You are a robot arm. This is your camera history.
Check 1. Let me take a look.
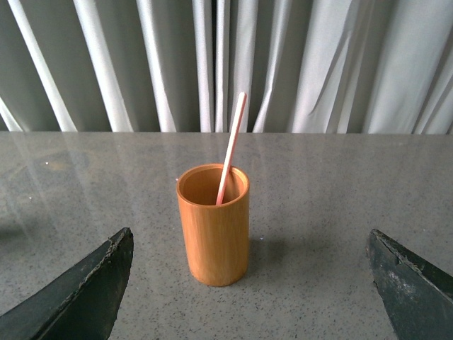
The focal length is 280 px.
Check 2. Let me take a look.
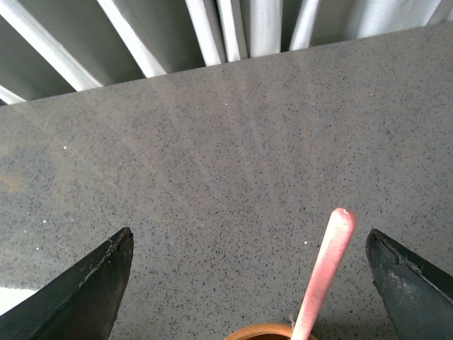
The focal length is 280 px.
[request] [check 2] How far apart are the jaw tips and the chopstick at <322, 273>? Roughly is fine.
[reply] Straight-line range from the fingertips to the chopstick at <322, 273>: 3 cm.
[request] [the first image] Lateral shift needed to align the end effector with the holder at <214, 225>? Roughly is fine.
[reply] The lateral offset of the holder at <214, 225> from the gripper fingertips is 2 cm to the left.
